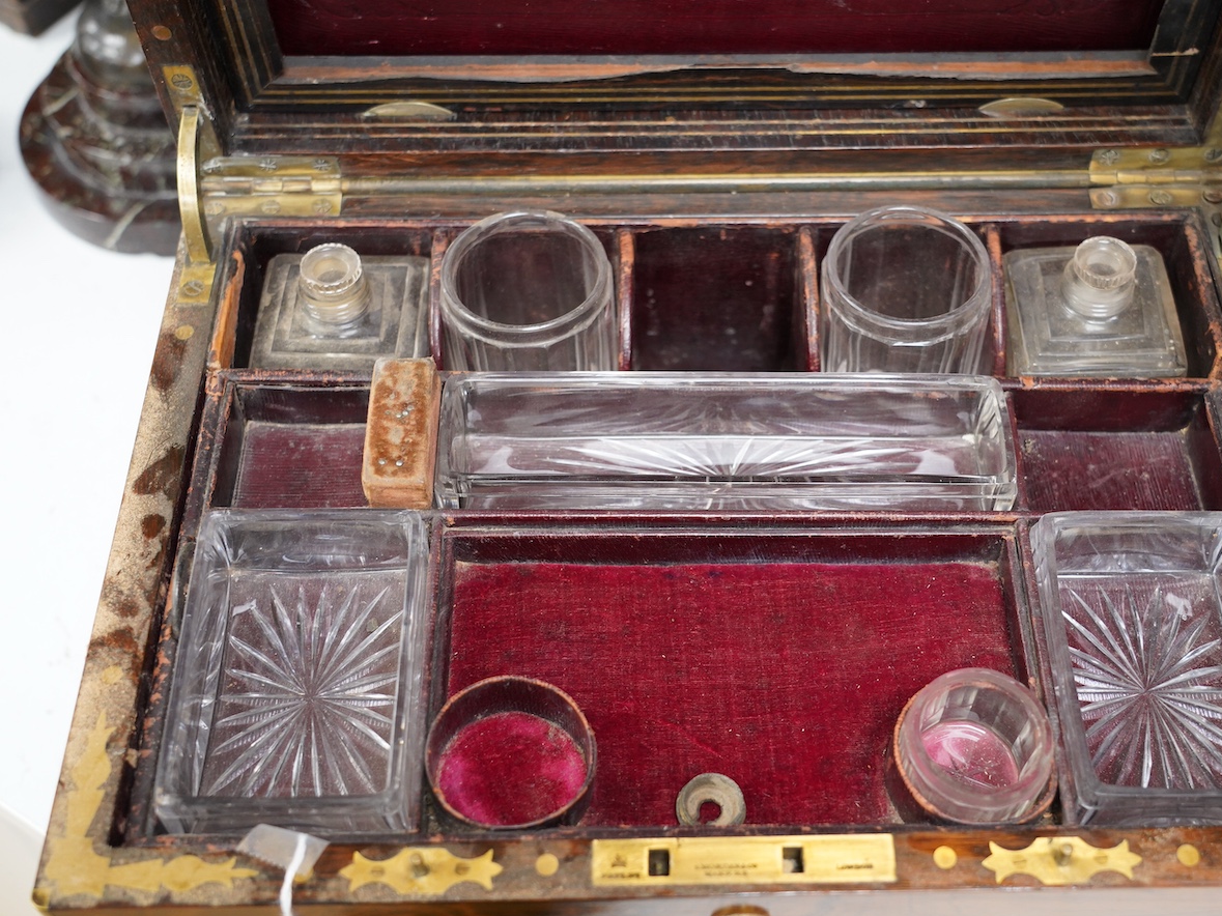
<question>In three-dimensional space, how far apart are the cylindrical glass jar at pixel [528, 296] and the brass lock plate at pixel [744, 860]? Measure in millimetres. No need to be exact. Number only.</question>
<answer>178</answer>
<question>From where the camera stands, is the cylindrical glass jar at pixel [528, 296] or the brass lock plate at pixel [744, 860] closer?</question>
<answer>brass lock plate</answer>
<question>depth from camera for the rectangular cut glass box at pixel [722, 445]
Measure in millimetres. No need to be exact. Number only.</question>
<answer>554</answer>
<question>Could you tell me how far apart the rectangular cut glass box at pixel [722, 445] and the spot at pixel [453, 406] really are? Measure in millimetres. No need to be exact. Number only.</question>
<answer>69</answer>
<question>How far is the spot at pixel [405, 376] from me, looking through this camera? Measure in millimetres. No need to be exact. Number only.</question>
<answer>532</answer>
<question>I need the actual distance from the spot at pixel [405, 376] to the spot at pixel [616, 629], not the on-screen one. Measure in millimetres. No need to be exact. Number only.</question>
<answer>81</answer>
